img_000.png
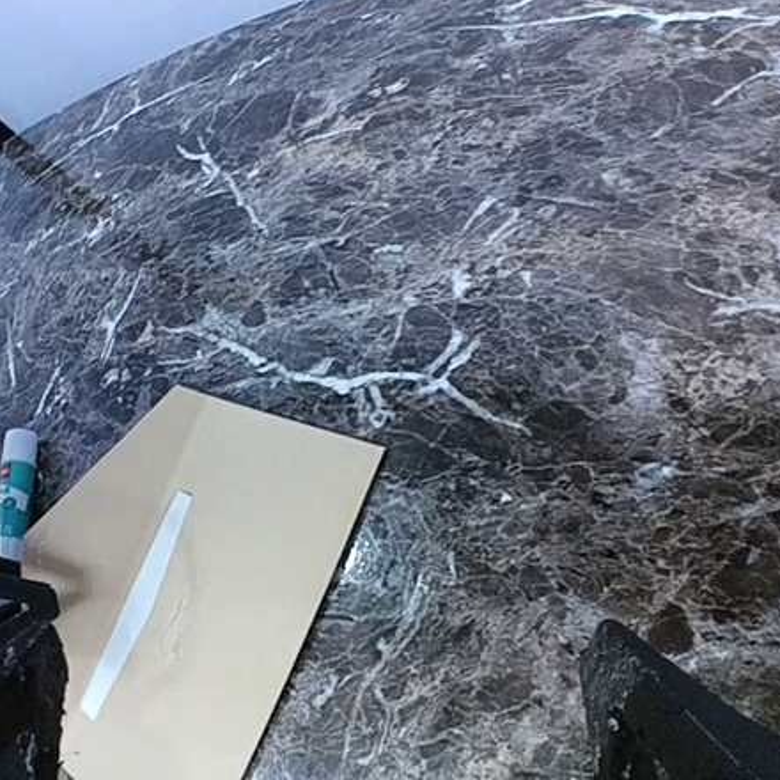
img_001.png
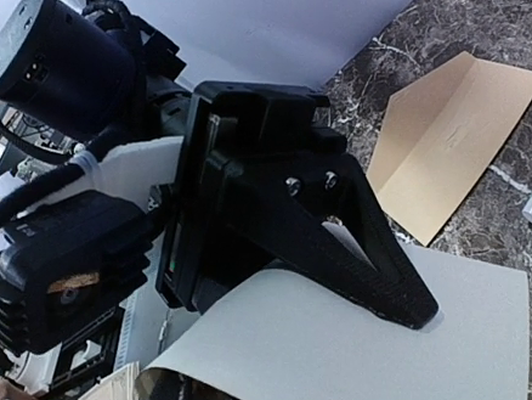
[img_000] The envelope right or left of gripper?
left
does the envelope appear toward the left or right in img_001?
right
